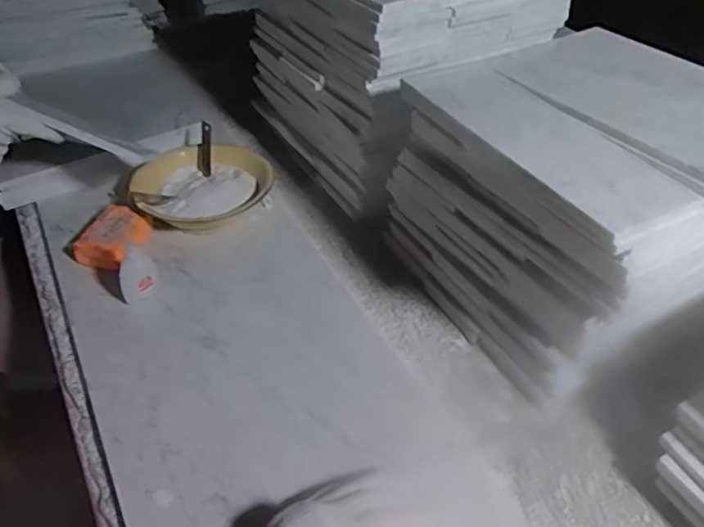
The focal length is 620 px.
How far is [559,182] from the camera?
1.722 feet

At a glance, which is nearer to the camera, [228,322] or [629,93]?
[629,93]

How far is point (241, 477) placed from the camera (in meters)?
0.56

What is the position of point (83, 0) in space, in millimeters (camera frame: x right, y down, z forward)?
(-531, -520, 1224)

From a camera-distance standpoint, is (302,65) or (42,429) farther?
(42,429)

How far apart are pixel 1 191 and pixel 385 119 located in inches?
20.94

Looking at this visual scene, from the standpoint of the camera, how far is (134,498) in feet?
1.77

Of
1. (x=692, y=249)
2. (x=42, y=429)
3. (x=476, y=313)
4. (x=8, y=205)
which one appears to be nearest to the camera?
(x=692, y=249)

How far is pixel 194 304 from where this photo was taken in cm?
72.1

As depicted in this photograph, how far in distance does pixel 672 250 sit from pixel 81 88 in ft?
3.69

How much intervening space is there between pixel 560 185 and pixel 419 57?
0.904 ft

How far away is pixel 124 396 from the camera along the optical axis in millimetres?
631

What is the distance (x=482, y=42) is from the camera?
76.6cm

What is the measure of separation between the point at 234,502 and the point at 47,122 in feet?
1.63

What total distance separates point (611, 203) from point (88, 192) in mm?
718

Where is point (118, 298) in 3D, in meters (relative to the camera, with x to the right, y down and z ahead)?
(-0.282, 0.042, 0.748)

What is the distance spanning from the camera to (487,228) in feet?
2.15

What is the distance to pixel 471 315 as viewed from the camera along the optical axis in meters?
0.69

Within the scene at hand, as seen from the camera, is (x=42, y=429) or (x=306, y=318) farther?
(x=42, y=429)

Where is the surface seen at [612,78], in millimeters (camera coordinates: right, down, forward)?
(275, -194, 653)

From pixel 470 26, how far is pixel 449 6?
0.166 feet

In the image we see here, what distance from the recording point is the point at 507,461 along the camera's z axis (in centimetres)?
58.3

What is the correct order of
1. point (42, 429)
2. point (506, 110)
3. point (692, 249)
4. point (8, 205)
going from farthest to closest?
point (42, 429) > point (8, 205) > point (506, 110) > point (692, 249)
